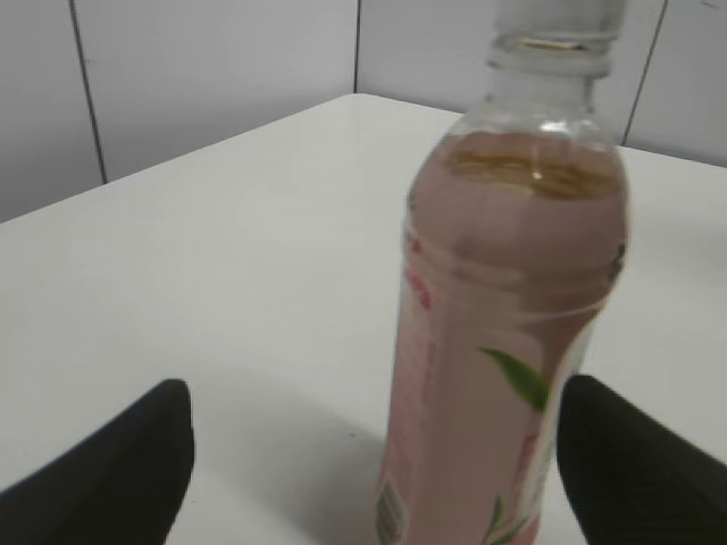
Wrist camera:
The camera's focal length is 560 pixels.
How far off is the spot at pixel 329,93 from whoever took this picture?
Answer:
30.1 in
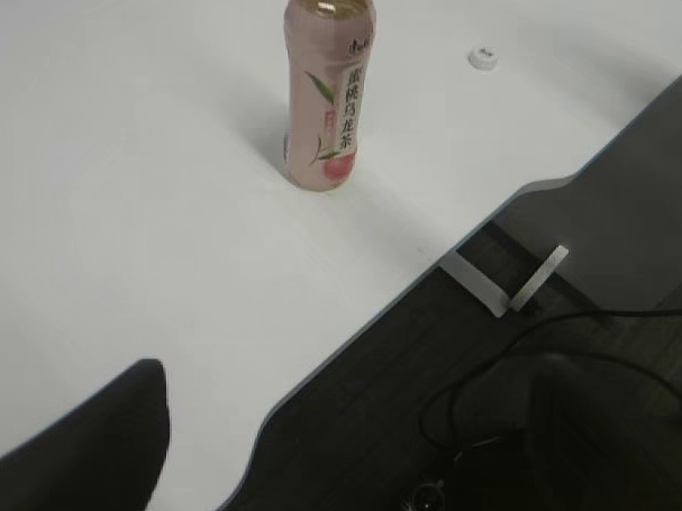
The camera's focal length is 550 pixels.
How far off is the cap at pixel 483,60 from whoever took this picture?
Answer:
18.8 in
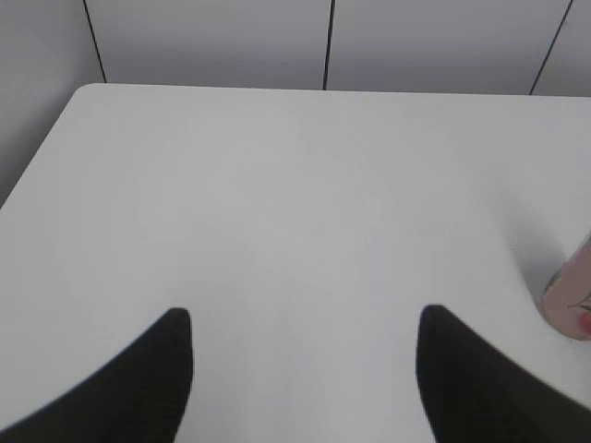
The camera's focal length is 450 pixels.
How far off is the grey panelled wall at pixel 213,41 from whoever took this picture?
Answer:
24.7 in
